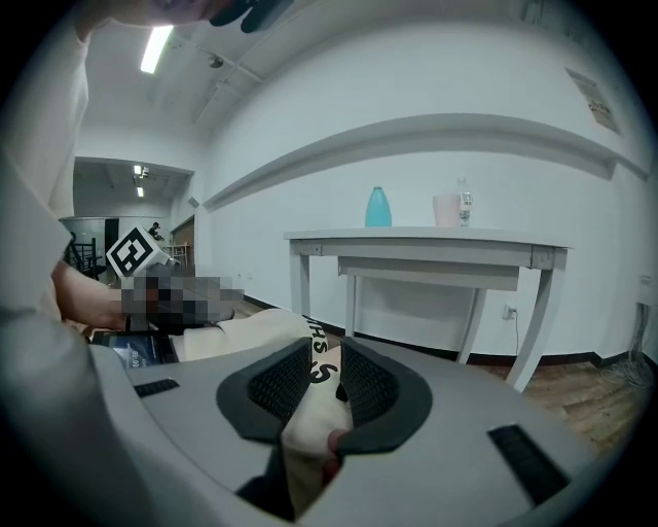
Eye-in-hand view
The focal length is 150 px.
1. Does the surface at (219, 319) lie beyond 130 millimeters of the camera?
Yes.
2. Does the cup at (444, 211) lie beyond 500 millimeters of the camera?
No.
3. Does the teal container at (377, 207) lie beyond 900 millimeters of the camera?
No.
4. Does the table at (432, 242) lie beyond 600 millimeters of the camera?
No.
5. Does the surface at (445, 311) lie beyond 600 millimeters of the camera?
Yes.
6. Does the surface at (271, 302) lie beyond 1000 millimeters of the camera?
Yes.
